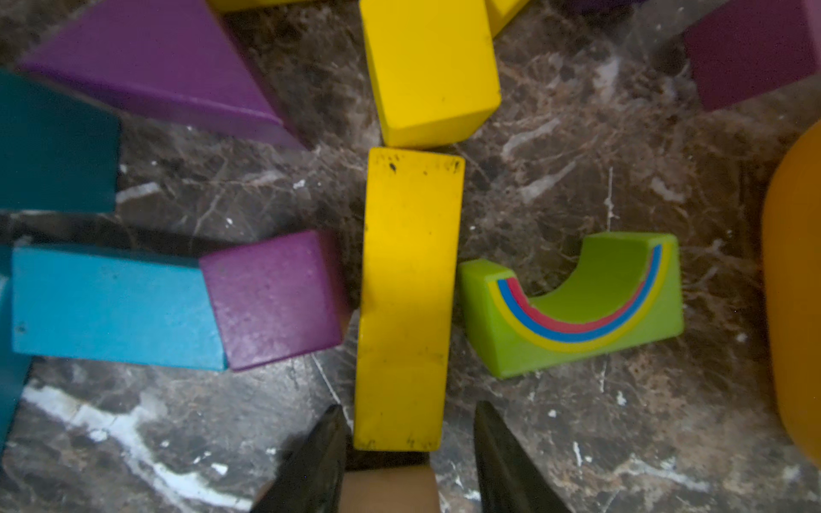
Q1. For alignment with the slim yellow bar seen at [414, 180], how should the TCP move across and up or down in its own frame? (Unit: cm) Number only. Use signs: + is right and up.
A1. 0.1, 6.8

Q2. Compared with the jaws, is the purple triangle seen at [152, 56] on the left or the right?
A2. left

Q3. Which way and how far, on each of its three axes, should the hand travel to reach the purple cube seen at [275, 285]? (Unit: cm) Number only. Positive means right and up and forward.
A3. -3.4, 4.9, -0.2

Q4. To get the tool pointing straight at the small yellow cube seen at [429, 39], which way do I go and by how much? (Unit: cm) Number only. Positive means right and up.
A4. 0.4, 10.0

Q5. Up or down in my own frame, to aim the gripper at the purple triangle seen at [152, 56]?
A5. up

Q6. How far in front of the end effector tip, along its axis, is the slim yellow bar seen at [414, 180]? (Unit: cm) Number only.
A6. 2.4

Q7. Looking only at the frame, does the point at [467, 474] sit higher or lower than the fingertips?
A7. lower

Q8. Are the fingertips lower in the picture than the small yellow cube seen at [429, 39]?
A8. yes

